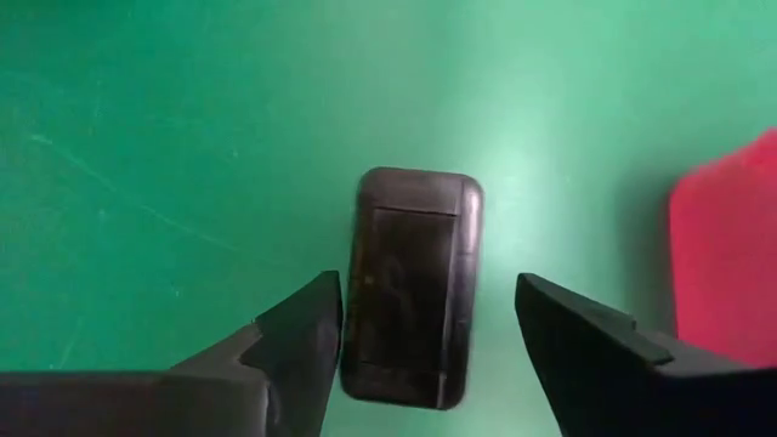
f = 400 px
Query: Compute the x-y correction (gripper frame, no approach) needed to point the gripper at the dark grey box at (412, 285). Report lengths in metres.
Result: 0.006 left, 0.008 up
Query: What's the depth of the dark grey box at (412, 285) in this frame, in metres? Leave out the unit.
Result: 0.093
